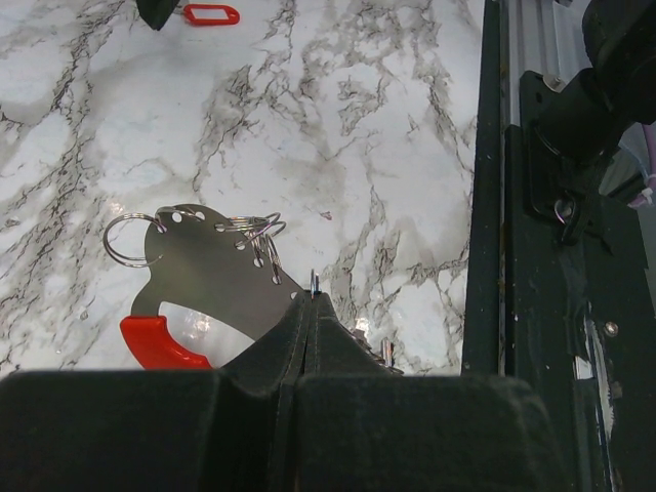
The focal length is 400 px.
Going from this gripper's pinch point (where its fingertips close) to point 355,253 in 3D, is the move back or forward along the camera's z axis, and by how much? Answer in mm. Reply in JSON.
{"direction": "forward", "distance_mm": 120}

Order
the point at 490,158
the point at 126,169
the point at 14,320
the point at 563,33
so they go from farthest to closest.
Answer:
the point at 563,33 > the point at 490,158 > the point at 126,169 > the point at 14,320

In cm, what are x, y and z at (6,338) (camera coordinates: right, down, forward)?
(-15.8, 4.3, 19.3)

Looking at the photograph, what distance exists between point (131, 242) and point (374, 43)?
11.78 inches

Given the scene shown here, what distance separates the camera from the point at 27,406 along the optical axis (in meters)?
0.032

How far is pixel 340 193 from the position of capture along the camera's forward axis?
0.291 metres

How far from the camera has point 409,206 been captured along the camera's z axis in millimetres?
301

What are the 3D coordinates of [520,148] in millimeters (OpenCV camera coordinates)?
(176, -95, 370)

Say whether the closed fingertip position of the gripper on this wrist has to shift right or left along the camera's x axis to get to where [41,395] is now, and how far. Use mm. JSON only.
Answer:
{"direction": "left", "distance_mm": 17}

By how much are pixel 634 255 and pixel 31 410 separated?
41.4 cm

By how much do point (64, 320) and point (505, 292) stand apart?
28.1 centimetres

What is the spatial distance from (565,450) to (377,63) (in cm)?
34.3

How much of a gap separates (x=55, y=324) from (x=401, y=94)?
0.316 m

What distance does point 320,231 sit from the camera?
270mm

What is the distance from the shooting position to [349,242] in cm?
27.2

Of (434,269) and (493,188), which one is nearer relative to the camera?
(434,269)

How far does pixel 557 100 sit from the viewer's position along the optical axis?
1.154 feet

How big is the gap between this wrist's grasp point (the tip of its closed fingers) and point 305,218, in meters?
0.130

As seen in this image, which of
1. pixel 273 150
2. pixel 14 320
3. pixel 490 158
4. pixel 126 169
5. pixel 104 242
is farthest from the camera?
pixel 490 158

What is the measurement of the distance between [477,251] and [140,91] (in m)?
0.274

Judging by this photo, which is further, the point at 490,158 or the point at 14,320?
the point at 490,158

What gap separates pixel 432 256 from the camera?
284mm

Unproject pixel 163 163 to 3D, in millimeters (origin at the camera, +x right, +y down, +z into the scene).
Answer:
(-110, -58, 264)

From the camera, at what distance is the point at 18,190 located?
23.0cm

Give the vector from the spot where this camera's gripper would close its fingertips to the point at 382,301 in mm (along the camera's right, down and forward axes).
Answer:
(40, 14, 108)

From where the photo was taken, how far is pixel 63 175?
0.241 m

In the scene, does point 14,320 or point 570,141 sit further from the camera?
point 570,141
